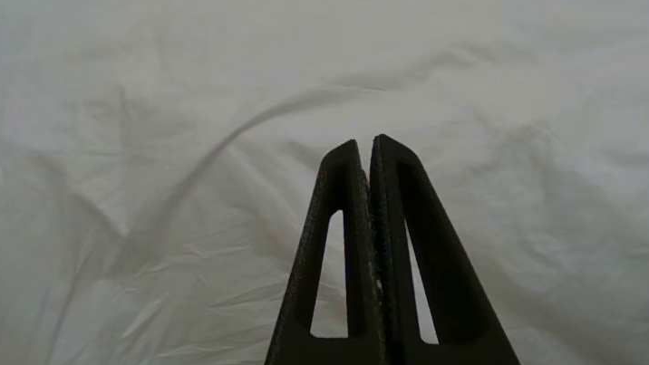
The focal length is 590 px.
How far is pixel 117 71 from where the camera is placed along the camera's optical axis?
0.442 m

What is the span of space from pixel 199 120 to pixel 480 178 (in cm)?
20.6

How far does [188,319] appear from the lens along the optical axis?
1.598 feet

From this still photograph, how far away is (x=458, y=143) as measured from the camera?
1.405ft

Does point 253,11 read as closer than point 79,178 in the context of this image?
No

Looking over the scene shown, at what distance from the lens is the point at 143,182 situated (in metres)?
0.431

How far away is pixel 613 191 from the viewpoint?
43.0cm

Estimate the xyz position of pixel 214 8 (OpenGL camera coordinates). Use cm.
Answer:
(-8.6, 13.7, -46.4)

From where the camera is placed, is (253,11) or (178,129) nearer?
(178,129)

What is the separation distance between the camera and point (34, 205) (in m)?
0.436

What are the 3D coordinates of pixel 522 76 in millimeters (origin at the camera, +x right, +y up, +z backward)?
(148, 80, -447)

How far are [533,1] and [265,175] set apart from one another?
263 mm

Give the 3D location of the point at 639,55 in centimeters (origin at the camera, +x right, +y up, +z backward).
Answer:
(24.4, 9.9, -46.4)

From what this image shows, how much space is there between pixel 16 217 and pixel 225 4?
0.227 m

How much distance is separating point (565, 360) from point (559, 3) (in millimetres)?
292

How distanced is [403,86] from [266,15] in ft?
0.396

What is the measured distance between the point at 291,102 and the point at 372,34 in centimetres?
8.6

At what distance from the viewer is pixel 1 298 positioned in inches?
17.98

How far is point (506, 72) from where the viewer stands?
17.60 inches

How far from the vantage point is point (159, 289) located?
475mm
